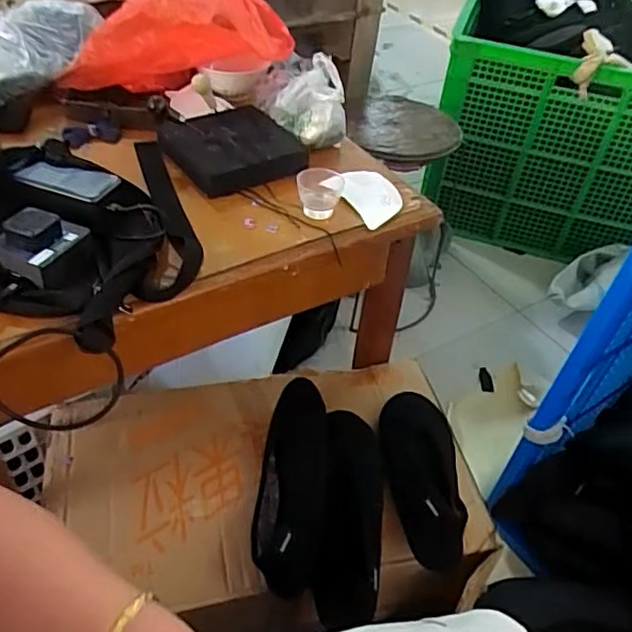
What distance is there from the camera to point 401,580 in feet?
2.388

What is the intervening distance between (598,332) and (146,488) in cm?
60.1

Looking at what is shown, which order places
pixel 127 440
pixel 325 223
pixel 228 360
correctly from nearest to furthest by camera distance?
1. pixel 325 223
2. pixel 127 440
3. pixel 228 360

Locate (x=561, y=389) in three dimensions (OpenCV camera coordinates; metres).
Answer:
(0.343, 0.102, 0.842)

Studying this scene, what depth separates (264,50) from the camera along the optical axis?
0.823 m

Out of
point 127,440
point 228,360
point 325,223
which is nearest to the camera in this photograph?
point 325,223

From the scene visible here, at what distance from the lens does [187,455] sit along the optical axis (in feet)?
2.589

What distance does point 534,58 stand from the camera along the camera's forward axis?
4.273ft

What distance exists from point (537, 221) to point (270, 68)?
98.1 cm

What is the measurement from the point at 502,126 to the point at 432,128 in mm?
320

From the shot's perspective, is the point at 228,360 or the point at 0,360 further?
the point at 228,360

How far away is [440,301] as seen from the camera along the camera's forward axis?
1.490m

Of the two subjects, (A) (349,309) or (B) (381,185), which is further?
(A) (349,309)

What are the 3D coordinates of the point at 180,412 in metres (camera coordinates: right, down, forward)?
(-0.191, 0.137, 0.851)

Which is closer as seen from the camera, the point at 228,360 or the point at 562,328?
the point at 228,360

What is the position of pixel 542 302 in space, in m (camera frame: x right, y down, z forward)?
(0.550, -0.032, 1.460)

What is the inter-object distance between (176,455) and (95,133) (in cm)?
44.4

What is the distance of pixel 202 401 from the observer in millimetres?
866

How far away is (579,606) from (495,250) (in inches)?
38.28

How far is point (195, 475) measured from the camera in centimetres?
77.0

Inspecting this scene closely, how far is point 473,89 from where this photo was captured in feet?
4.618

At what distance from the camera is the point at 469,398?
49.80 inches

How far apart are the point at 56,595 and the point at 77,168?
44.3 cm
